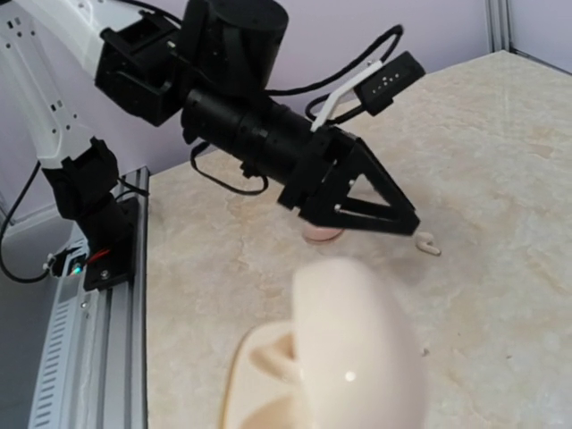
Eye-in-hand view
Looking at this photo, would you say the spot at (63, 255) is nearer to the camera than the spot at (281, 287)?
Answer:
No.
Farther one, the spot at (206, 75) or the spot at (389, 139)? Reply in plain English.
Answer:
Ranking the spot at (206, 75) and the spot at (389, 139) by depth, the farther comes out as the spot at (389, 139).
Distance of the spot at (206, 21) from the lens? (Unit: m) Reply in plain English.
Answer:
The camera sees the spot at (206, 21) at a depth of 0.302 m.
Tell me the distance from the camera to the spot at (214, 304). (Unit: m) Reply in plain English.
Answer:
In this image, the depth of the spot at (214, 304) is roughly 0.470 m.
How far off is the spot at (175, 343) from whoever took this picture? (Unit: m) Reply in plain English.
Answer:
Looking through the camera, the spot at (175, 343) is about 0.439 m away.
